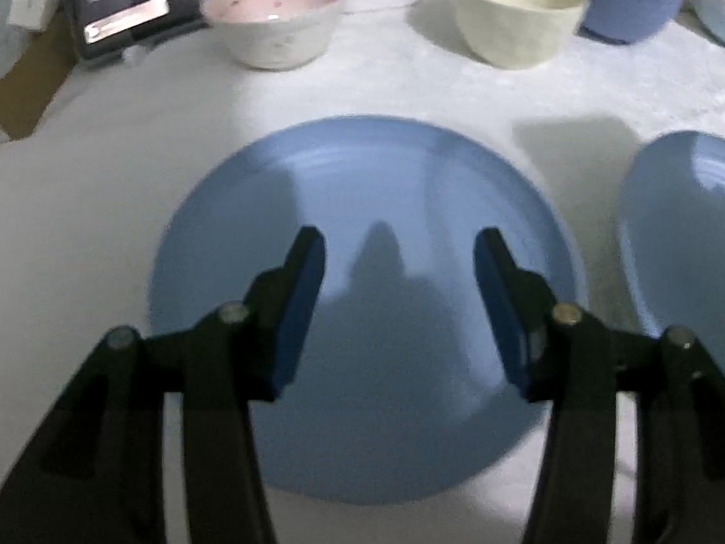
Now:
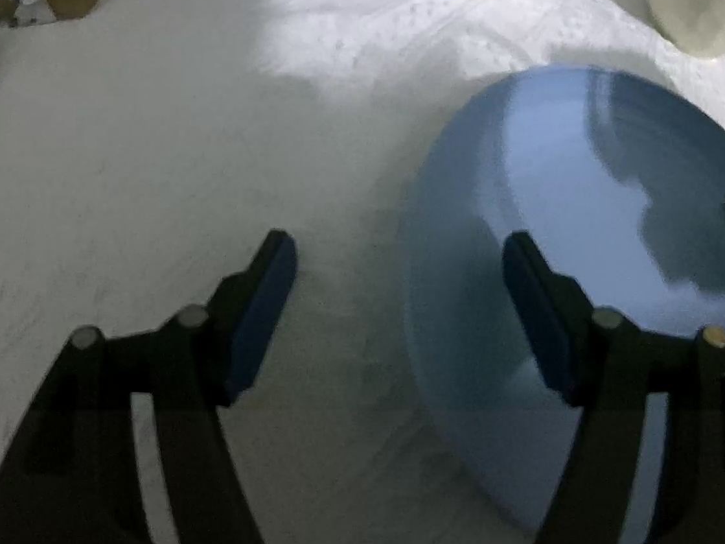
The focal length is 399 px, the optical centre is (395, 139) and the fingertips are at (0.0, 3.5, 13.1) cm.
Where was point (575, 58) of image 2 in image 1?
[354, 108]
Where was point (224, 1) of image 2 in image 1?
[113, 115]
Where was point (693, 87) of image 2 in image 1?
[494, 101]
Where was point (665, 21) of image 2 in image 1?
[473, 46]
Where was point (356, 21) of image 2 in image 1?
[189, 116]
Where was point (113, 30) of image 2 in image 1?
[48, 144]
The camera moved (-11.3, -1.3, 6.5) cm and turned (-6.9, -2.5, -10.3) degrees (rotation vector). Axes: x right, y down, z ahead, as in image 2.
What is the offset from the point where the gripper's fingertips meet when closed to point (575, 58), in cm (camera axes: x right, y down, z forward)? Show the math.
In image 1: (354, 108)
Lens distortion: too large to triangulate
Depth ≈ 21.1 cm
Right of the camera ≈ 10.5 cm
Down from the camera ≈ -4.7 cm
From the fingertips = (right, down, depth) − fingertips = (10.5, -4.7, 21.1) − (0.0, 3.5, 13.1) = (10.5, -8.2, 8.0) cm
If I closed now, would that point be between the fingertips? no
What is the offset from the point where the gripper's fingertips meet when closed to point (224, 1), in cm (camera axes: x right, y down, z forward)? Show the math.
In image 1: (113, 115)
Lens distortion: too large to triangulate
Depth ≈ 20.7 cm
Right of the camera ≈ -9.9 cm
Down from the camera ≈ -8.0 cm
From the fingertips = (right, down, depth) − fingertips = (-9.9, -8.0, 20.7) − (0.0, 3.5, 13.1) = (-9.9, -11.5, 7.6) cm
If I closed now, would that point be between the fingertips? no
